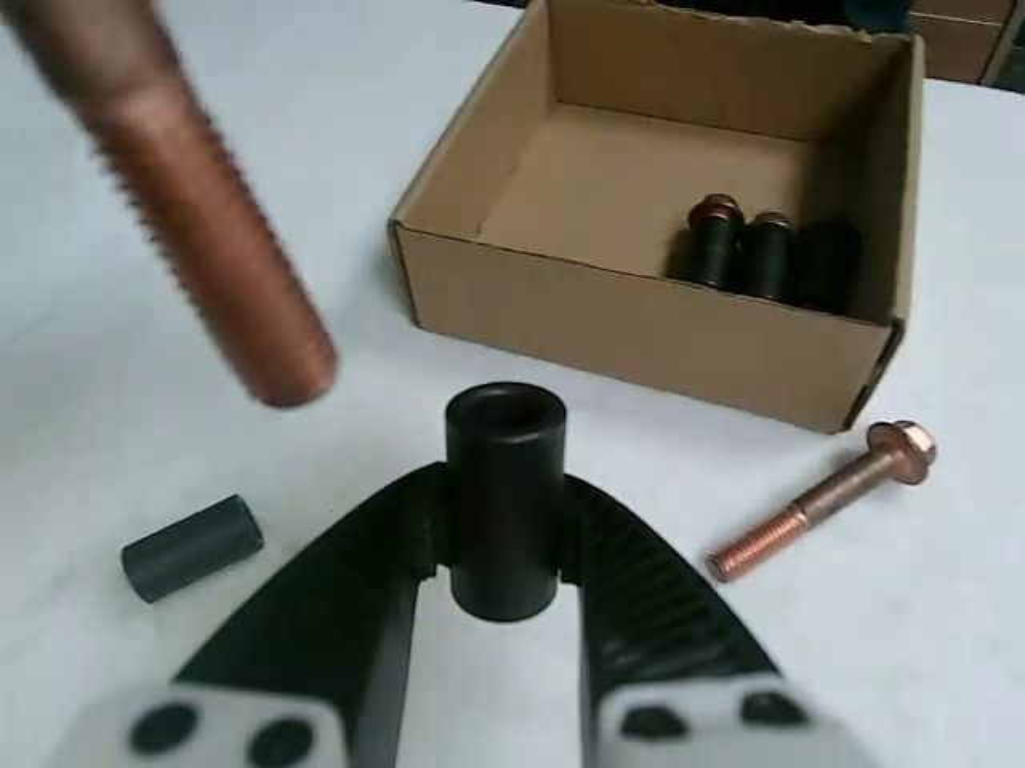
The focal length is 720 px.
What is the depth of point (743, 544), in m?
0.203
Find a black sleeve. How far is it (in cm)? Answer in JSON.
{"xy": [503, 493], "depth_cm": 11.6}
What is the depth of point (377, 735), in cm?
8.5
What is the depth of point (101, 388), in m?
0.254
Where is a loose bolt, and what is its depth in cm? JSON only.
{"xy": [827, 493], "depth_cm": 20.9}
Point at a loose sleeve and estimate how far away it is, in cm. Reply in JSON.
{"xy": [191, 546], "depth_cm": 20.0}
